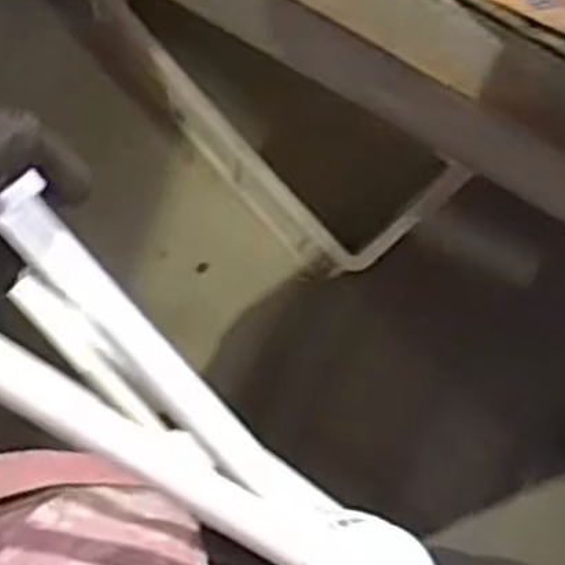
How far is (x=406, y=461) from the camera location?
1.441 m

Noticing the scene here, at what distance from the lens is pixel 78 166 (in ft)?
1.198

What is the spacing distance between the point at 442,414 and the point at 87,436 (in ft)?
3.714

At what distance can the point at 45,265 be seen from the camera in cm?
35.4

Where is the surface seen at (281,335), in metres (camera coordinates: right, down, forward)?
(-0.002, 0.072, 1.394)

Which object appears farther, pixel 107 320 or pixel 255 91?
pixel 255 91

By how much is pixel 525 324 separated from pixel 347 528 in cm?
109.4

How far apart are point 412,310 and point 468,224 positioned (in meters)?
0.145

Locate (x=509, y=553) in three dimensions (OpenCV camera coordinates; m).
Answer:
(0.303, 0.362, 1.417)

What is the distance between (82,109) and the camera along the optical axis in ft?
5.125

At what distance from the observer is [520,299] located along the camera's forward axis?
1.411 metres

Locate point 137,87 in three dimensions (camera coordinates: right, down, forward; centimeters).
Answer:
(-21.8, -29.5, 145.2)

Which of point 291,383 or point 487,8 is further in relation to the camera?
point 291,383

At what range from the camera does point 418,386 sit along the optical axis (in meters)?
1.438

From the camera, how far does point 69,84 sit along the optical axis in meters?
1.557

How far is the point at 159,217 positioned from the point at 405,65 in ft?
3.082

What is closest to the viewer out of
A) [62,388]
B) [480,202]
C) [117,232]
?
[62,388]

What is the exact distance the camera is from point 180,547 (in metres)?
0.409

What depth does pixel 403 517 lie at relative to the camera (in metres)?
1.431

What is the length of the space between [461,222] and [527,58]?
853 millimetres

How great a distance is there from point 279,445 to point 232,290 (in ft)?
0.738

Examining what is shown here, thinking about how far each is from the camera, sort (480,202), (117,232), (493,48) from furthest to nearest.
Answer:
(117,232) → (480,202) → (493,48)

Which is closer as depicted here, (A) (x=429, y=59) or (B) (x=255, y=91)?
(A) (x=429, y=59)
